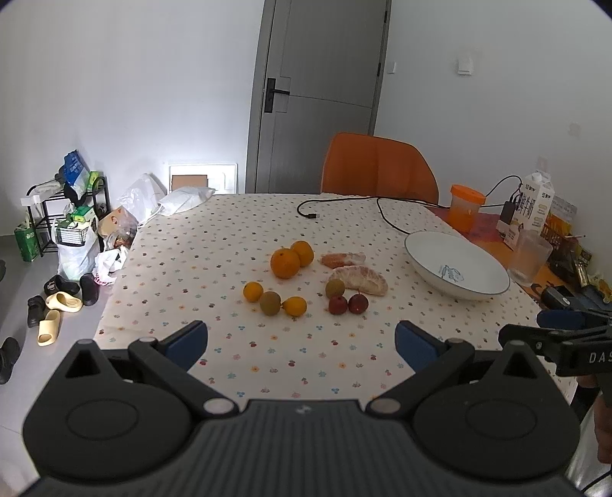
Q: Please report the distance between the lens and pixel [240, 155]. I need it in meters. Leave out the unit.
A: 1.770
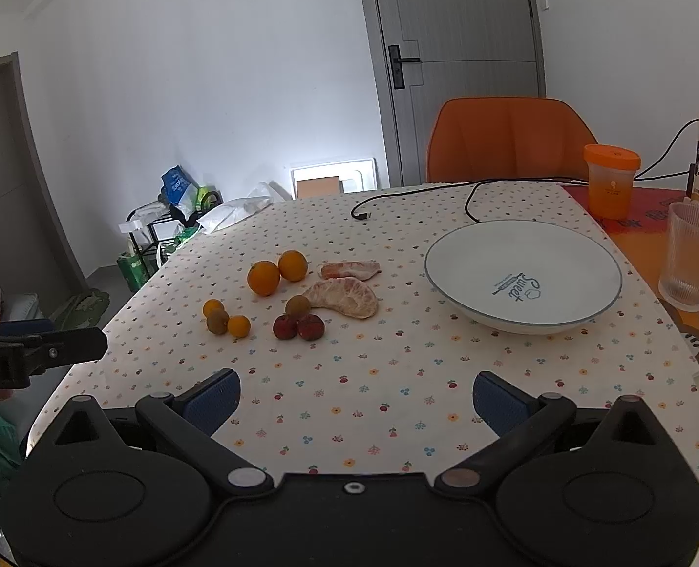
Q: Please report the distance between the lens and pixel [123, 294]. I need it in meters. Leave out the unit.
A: 2.165
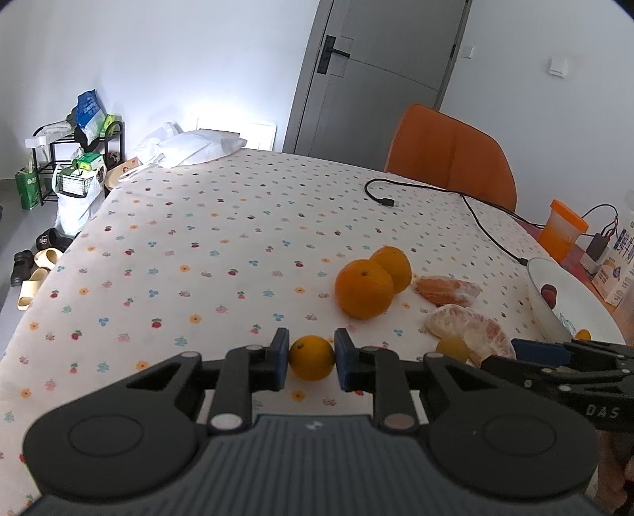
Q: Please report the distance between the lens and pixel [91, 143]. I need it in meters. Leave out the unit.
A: 1.173
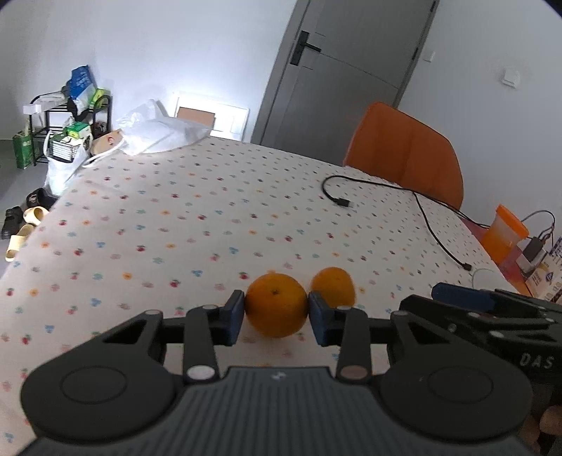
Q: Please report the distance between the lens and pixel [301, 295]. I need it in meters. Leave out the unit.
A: 0.141
